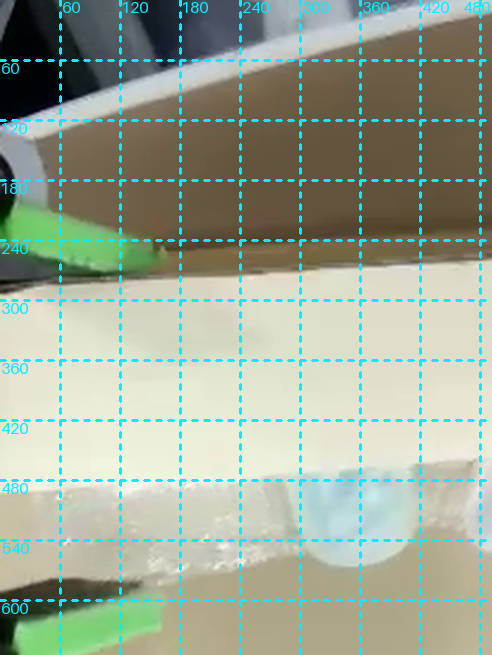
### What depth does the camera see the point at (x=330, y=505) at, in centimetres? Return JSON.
{"value_cm": 41.7}

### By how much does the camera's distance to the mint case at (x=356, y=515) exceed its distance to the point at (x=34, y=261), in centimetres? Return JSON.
{"value_cm": 29.2}

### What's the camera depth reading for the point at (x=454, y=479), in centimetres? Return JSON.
{"value_cm": 46.4}

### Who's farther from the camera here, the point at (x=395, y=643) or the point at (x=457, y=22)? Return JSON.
{"value": "point at (x=395, y=643)"}

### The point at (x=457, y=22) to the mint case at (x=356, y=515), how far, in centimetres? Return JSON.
{"value_cm": 25.9}

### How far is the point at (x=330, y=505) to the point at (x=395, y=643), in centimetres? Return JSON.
{"value_cm": 11.4}

